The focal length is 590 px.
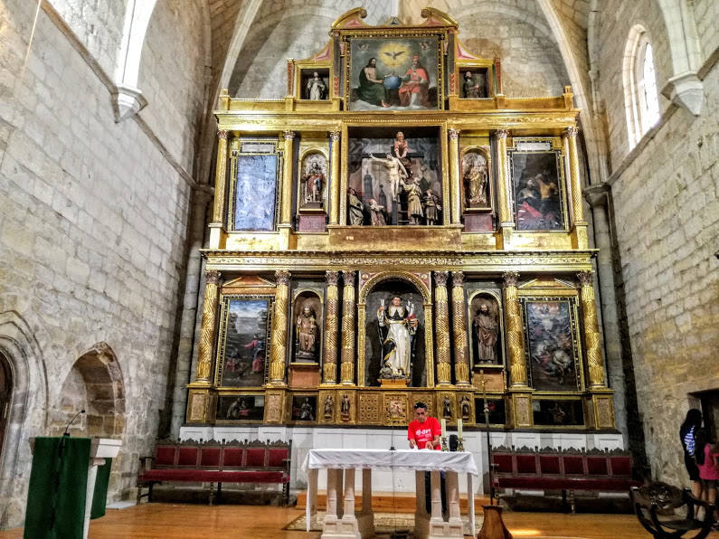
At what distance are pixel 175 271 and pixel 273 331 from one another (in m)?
2.74

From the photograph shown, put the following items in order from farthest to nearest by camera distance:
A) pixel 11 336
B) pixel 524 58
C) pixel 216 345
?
pixel 524 58 > pixel 216 345 > pixel 11 336

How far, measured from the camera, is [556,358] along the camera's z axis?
1252cm

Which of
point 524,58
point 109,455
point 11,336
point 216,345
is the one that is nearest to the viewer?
point 109,455

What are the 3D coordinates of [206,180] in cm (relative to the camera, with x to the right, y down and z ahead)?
(-378, -220, 1471)

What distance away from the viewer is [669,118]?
10.5 meters

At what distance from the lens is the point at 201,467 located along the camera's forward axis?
11008 millimetres

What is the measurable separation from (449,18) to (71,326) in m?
10.9

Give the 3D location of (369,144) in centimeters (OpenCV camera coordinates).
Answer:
(25, -309, 1468)

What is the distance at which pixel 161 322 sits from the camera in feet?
41.3

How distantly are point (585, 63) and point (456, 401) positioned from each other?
9.12 meters

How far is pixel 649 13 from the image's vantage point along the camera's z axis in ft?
37.8

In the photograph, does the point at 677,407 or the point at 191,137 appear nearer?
the point at 677,407

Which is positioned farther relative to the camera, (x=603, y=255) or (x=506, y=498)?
(x=603, y=255)

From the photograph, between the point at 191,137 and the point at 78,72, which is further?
the point at 191,137

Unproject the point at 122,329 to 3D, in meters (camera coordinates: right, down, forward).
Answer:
(-4.25, 1.08, 10.66)

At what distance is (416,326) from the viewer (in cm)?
1277

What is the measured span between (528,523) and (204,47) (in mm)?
13332

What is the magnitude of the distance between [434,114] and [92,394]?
935 cm

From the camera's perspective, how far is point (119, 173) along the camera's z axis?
34.8ft

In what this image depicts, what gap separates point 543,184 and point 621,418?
5.42 meters

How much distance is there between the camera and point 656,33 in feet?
36.7

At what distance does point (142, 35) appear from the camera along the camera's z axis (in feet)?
35.5
